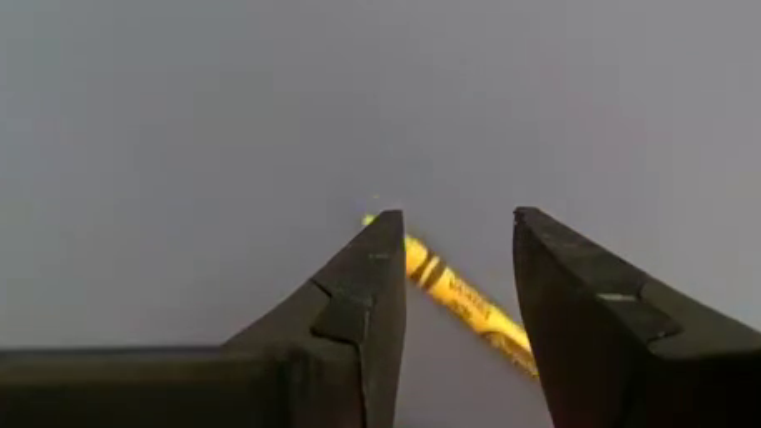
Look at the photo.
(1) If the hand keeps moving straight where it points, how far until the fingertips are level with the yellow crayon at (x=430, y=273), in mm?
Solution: 31 mm
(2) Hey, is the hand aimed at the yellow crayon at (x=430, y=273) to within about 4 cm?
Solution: yes
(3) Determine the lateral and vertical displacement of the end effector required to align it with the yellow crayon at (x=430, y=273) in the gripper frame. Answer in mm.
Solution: 3 mm left, then 28 mm down
